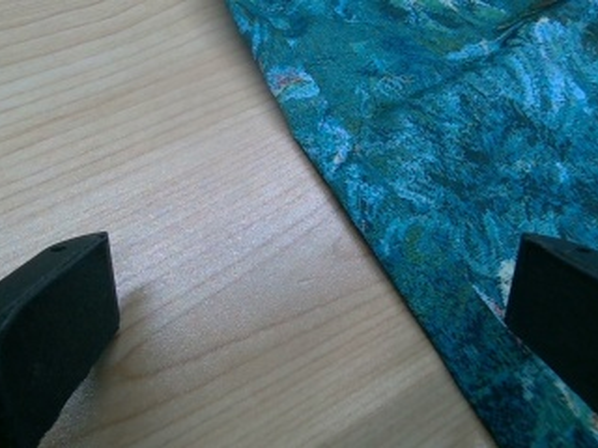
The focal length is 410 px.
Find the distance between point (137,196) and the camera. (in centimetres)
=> 10.8
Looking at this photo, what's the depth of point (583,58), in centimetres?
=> 14.5
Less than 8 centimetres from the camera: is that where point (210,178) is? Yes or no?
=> No
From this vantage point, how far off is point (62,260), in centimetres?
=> 6.8
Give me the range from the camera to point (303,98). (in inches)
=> 5.0
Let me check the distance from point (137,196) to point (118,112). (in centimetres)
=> 3.2
